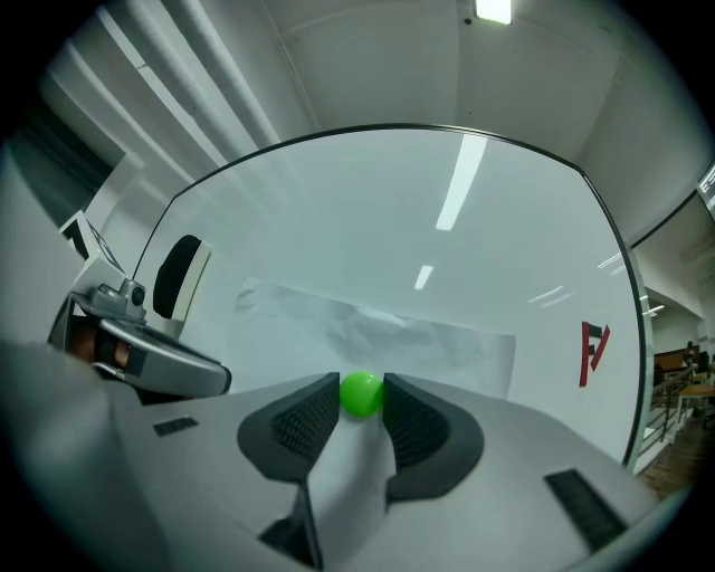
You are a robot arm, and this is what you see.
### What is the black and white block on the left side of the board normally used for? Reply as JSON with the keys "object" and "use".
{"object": "whiteboard eraser", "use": "wiping marker ink off a whiteboard"}

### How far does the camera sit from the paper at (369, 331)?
About 11.5cm.

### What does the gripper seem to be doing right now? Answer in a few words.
Holding a small green ball

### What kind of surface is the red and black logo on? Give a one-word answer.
Whiteboard

